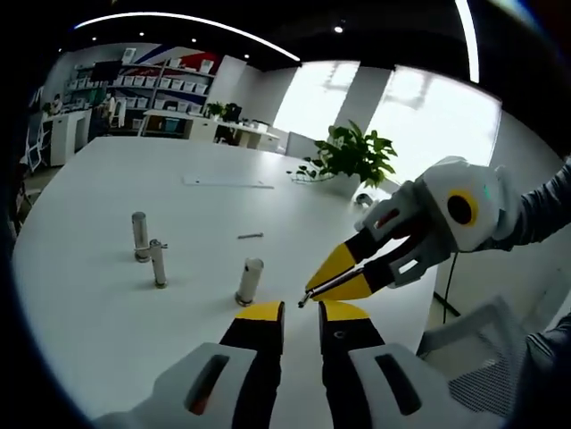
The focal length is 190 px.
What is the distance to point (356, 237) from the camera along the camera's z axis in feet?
0.475

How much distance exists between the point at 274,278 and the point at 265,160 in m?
0.817

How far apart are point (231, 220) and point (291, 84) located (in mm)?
4722

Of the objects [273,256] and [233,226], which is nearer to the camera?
[273,256]

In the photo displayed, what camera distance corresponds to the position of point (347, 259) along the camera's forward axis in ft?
0.464

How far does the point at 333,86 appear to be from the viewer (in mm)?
2960

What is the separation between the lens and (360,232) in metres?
0.145

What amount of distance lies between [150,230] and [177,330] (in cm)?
17.7

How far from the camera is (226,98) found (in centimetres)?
425.9

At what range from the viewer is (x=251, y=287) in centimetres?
19.5

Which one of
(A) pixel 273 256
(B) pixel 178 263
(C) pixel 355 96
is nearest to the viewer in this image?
(B) pixel 178 263

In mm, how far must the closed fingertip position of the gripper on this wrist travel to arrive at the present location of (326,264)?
41

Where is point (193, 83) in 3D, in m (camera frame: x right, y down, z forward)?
(-2.588, -3.357, 3.259)

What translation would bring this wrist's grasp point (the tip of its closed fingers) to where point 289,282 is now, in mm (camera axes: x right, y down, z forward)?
(-15, 37, 155)

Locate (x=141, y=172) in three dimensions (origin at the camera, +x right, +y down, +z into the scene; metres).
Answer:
(-0.416, -0.122, 0.365)

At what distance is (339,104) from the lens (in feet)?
9.545

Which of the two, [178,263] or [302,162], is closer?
[178,263]

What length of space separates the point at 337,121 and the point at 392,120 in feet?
3.024

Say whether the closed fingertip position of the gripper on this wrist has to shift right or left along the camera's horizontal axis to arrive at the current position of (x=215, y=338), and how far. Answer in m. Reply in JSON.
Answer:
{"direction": "left", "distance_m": 0.087}

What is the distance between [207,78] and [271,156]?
4.613 m

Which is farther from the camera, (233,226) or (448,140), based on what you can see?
(448,140)

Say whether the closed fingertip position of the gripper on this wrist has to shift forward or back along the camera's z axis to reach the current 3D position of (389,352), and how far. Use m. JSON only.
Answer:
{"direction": "back", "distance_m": 0.064}

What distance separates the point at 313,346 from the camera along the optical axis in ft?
0.609

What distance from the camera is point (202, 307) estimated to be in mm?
178

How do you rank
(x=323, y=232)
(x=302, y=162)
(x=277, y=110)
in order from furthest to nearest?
1. (x=277, y=110)
2. (x=302, y=162)
3. (x=323, y=232)

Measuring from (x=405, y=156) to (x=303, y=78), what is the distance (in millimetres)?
3028

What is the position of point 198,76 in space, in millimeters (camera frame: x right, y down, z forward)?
(-2547, -3668, 3331)
